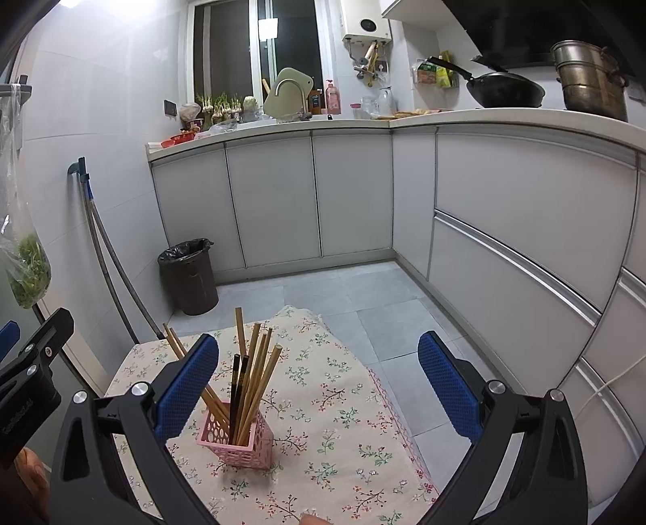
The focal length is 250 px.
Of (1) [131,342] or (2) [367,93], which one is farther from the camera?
(2) [367,93]

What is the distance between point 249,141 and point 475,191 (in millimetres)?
938

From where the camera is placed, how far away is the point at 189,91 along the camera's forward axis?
129.3 cm

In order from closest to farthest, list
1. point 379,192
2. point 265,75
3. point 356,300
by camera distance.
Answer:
point 356,300 < point 379,192 < point 265,75

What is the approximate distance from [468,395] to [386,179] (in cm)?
124.5

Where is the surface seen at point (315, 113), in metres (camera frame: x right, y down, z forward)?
(-0.021, -1.031, 1.444)

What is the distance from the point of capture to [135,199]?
82.9 cm

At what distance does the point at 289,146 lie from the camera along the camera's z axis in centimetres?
104.1

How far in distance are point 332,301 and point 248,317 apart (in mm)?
377

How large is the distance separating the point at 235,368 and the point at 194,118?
1.694 metres

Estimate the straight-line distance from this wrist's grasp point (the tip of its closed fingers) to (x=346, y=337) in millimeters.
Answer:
810

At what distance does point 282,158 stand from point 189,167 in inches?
17.76

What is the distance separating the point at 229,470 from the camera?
0.872 ft

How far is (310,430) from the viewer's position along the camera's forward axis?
0.337 m

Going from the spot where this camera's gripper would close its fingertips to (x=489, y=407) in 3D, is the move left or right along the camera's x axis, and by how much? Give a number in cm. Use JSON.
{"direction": "right", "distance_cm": 5.5}

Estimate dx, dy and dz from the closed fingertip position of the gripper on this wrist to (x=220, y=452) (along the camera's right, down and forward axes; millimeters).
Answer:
(-132, 210, 115)

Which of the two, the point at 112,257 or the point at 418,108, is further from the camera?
the point at 418,108

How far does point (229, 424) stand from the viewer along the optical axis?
0.276 m

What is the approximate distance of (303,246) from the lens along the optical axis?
1276 millimetres

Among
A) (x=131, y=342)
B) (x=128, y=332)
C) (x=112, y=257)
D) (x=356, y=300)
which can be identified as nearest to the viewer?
(x=112, y=257)

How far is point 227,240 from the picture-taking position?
1.194m

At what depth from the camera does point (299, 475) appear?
0.263 metres

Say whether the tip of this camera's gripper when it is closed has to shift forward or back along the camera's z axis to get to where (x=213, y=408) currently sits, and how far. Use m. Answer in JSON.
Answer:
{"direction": "forward", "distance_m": 0.148}

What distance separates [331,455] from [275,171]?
109.4 cm

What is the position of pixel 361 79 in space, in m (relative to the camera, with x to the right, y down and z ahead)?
(0.292, -1.303, 1.350)

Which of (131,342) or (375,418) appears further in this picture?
(131,342)

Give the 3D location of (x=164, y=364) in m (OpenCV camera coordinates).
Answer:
(-0.349, 0.219, 0.452)
